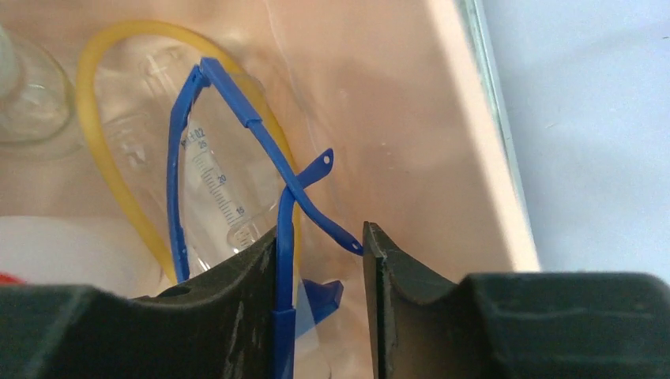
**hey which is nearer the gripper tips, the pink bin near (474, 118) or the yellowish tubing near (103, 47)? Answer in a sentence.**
The closer one is the pink bin.

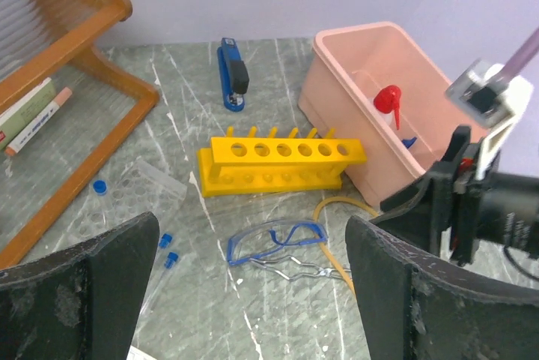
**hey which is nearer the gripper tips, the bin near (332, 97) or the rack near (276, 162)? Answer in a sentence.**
The closer one is the rack.

